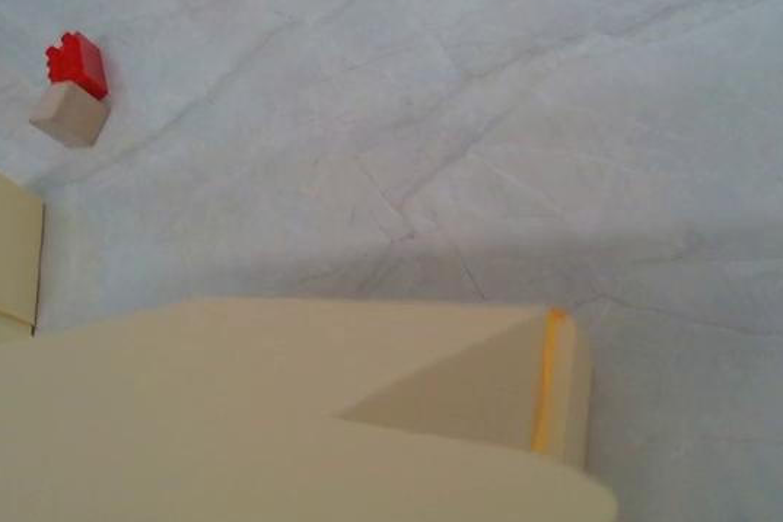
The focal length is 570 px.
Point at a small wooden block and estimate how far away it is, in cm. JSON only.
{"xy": [69, 114], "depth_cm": 36.9}
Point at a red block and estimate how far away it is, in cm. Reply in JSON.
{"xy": [75, 61], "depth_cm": 39.9}
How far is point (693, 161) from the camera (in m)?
0.200
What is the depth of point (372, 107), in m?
0.281
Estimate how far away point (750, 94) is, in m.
0.200
